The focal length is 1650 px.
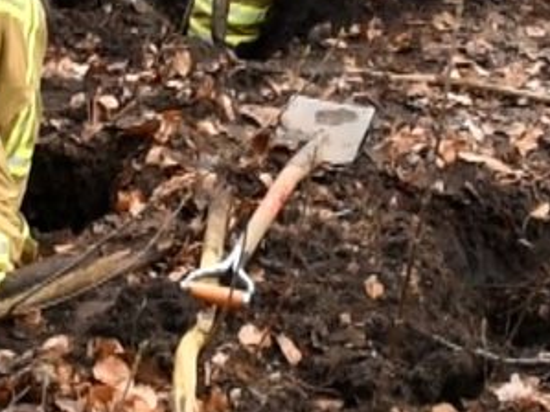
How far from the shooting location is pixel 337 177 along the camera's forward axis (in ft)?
18.2

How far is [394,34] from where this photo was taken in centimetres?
669

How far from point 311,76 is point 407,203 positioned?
3.04ft

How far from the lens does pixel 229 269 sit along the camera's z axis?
4.72 metres

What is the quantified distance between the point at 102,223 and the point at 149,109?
69 cm

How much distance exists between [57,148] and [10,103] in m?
0.72

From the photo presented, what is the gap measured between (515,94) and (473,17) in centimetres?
75

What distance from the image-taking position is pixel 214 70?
6190mm

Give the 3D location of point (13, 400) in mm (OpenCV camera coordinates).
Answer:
(-687, 509, 4359)

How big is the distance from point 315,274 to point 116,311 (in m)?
0.67

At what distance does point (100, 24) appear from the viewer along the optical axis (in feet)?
21.8

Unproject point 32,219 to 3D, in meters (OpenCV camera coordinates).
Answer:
(-0.86, 0.05, 5.84)

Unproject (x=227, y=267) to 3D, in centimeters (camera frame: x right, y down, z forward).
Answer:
(-14, 17, 471)

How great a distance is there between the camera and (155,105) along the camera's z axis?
19.4 feet

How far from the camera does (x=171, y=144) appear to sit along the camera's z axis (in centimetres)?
564

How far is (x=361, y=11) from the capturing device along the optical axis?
23.0ft

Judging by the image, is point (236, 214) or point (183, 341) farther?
point (236, 214)

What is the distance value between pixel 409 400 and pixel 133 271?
917mm

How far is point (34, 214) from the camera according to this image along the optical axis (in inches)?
230

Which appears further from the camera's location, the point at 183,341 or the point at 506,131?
the point at 506,131
